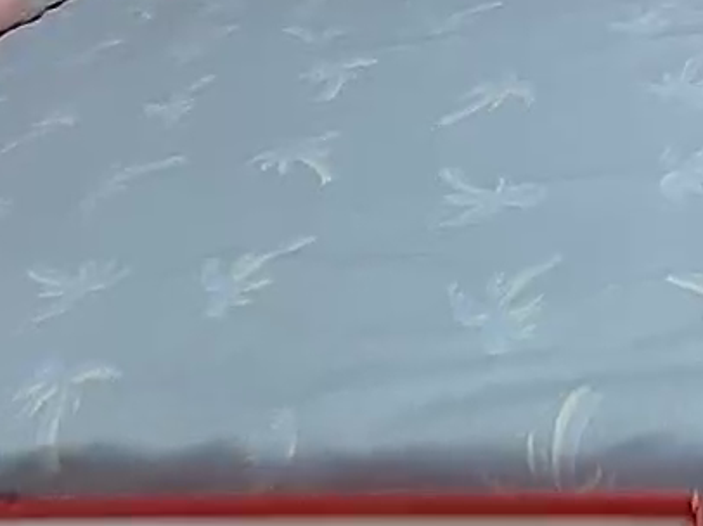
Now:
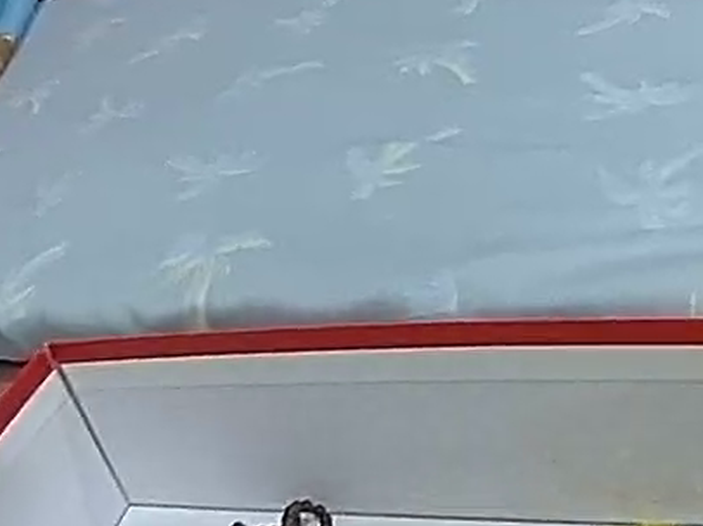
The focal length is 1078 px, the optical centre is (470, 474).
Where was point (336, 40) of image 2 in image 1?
[201, 130]
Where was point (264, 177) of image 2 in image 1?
[119, 294]
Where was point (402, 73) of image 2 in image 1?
[262, 170]
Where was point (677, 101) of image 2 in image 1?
[534, 200]
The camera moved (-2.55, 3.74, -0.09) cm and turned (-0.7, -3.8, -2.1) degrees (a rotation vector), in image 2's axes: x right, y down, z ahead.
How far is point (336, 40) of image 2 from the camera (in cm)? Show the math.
Same point in image 1: (201, 130)
Lens distortion: too large to triangulate
Depth by eye ≈ 50.3 cm
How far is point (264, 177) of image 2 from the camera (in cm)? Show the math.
Same point in image 1: (119, 294)
Lens distortion: too large to triangulate
Depth by eye ≈ 40.4 cm
